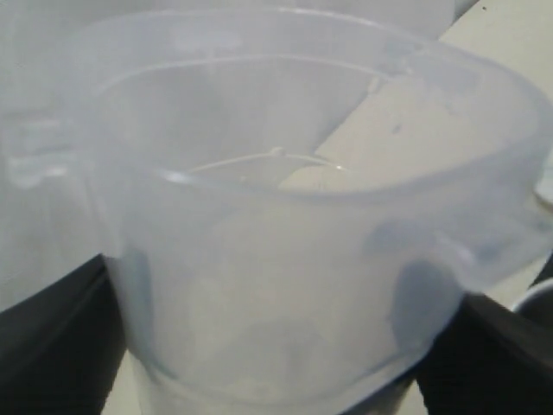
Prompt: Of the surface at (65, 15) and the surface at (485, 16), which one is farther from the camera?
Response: The surface at (485, 16)

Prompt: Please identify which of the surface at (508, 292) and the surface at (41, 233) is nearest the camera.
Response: The surface at (508, 292)

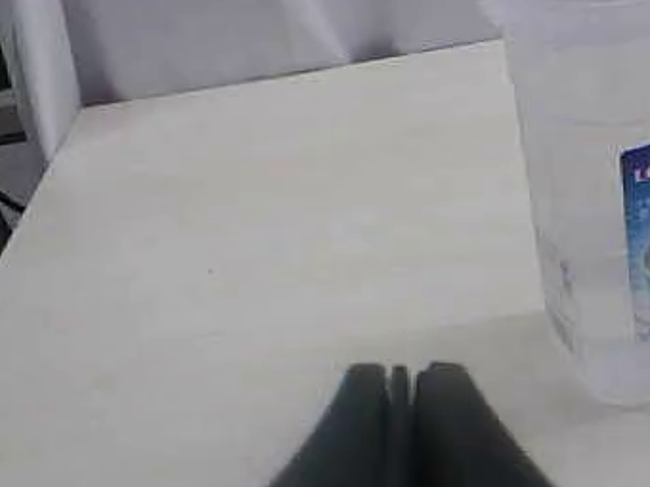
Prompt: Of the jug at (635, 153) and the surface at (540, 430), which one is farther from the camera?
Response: The surface at (540, 430)

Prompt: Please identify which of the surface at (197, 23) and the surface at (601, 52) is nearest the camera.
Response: The surface at (601, 52)

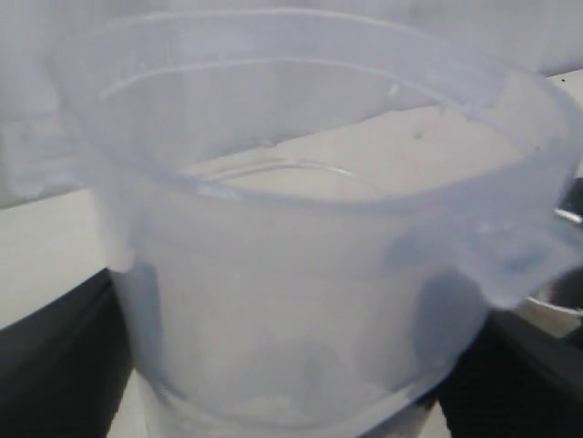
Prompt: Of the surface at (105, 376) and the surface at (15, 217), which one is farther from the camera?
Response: The surface at (15, 217)

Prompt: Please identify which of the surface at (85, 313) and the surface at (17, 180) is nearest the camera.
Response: The surface at (85, 313)

